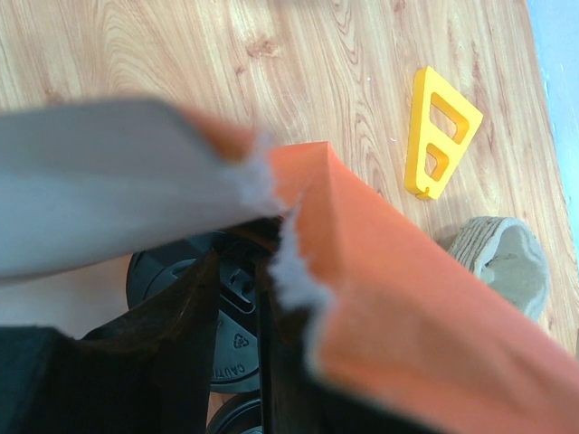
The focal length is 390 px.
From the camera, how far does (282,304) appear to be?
0.09 meters

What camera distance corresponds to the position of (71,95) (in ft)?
0.81

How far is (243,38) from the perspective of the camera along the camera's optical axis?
12.50 inches

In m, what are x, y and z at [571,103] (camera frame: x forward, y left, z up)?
(0.535, -0.363, 0.147)

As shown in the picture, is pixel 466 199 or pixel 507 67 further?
pixel 507 67

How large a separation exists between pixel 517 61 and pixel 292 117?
357 millimetres

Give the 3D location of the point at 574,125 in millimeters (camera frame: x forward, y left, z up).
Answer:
(540, -370, 120)

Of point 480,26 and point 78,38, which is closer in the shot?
point 78,38

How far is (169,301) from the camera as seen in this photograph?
0.09 m

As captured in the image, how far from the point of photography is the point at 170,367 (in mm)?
69

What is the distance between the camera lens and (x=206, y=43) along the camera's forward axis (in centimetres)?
30.0

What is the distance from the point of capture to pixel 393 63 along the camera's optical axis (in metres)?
0.41

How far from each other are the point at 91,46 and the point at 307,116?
18.0 cm

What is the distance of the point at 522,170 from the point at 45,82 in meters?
0.53

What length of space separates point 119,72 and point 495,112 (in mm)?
435

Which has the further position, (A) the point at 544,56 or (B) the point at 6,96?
(A) the point at 544,56

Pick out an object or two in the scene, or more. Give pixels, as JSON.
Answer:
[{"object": "orange paper bag", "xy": [415, 308]}]

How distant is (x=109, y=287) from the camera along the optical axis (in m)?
0.26
